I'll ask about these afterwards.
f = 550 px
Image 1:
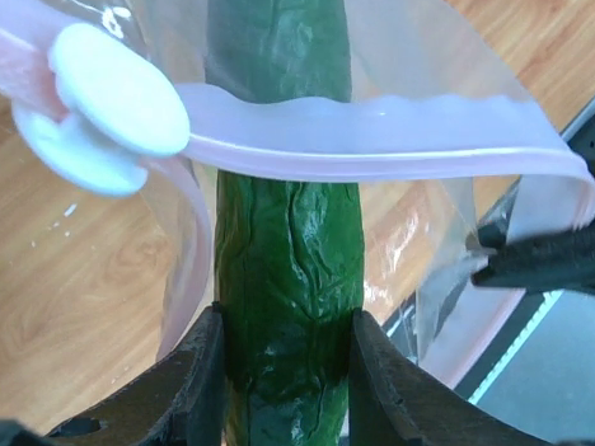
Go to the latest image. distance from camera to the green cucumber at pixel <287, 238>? 12.3 cm.
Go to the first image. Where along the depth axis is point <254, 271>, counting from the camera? 12.5 cm.
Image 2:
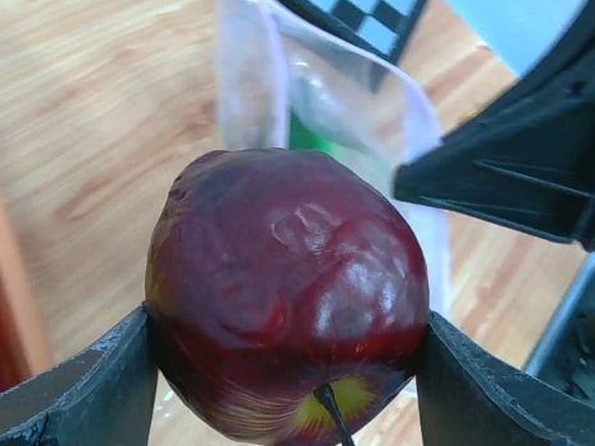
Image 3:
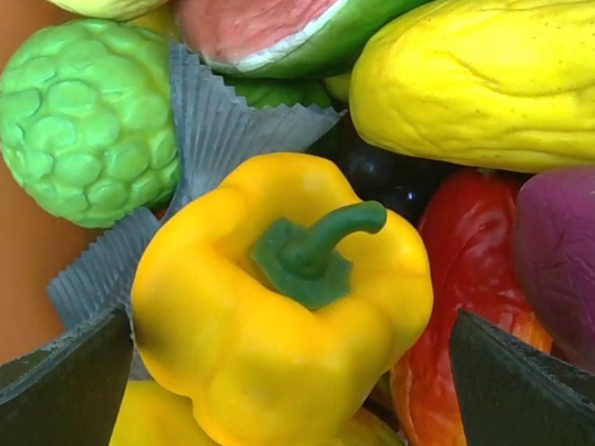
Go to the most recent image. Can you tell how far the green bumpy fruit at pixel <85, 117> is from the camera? 17.4 cm.
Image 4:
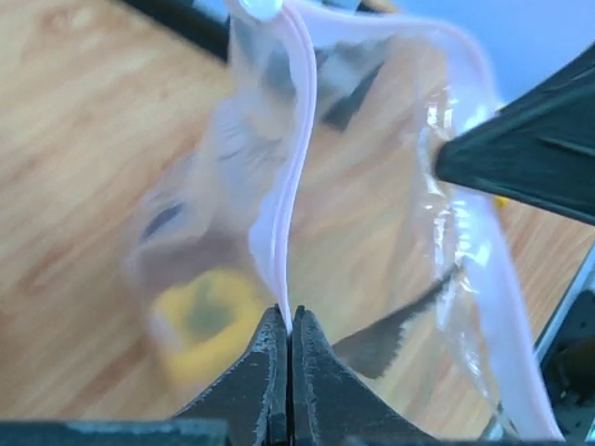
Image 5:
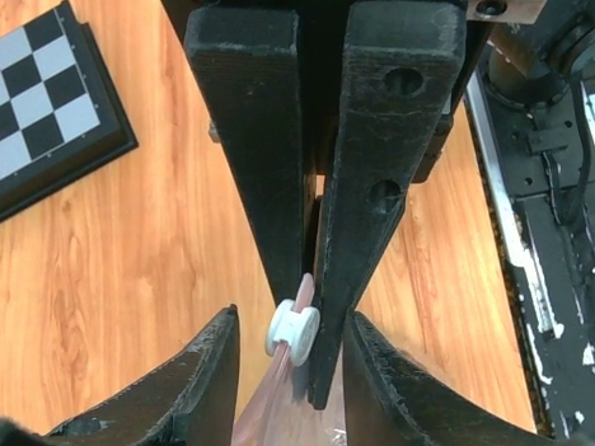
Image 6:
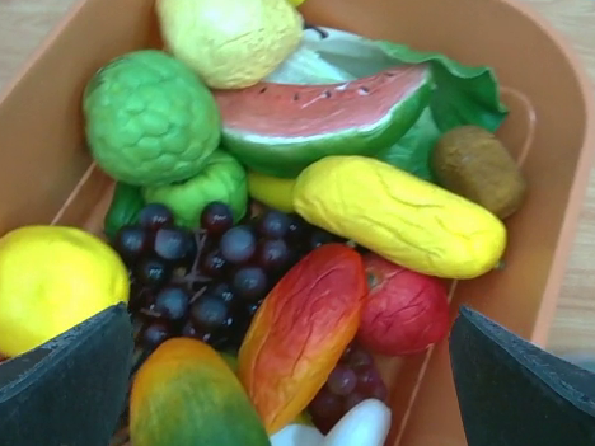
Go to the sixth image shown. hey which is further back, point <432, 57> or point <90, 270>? Point <432, 57>.
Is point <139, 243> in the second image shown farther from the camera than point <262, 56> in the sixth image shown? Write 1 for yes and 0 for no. 1
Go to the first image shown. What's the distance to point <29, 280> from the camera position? 29.5 cm.
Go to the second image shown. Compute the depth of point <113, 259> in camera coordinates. 40.3 cm.
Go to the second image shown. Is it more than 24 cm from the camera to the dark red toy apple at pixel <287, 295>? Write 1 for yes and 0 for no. 0
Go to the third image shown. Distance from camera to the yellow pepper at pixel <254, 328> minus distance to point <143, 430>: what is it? -3.7 cm.
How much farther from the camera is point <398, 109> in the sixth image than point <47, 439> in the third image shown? 23.4 cm.
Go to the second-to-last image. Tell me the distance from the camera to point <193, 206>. 48.9 cm.
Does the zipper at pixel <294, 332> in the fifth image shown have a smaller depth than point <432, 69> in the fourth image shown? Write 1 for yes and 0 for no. 1
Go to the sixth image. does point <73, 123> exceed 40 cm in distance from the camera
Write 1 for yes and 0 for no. 0
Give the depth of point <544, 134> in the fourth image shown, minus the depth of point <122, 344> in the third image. 5.6 cm.
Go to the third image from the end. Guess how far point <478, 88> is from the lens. 20.6 cm.
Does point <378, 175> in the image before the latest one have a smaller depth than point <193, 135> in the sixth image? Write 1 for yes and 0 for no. 1
